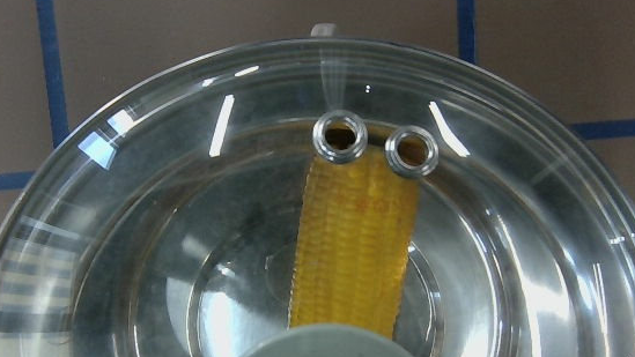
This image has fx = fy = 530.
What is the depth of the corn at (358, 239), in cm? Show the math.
Actual size: about 4.8 cm
Opposite edges: (298, 231), (407, 247)
Size in the image = sqrt((407 - 298)^2 + (247 - 231)^2) = 110 px
Depth = focal length * actual size / size in the image = 530 * 4.8 / 110 = 23.1 cm
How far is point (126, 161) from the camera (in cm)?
18.6
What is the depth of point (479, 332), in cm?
26.7
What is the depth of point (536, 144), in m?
0.184
